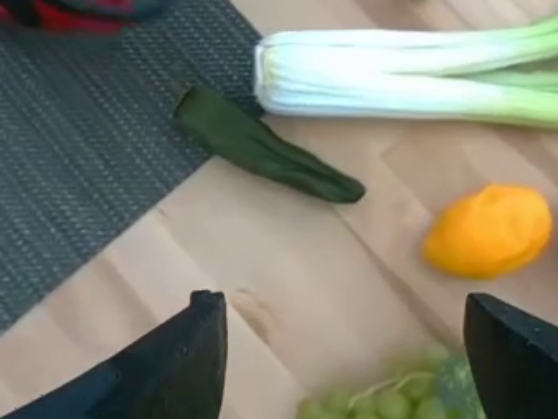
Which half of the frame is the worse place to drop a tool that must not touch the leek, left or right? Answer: Right
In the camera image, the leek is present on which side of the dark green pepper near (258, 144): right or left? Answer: Right
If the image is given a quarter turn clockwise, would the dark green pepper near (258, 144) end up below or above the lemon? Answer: Above
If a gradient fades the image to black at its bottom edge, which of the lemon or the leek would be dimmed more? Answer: The lemon
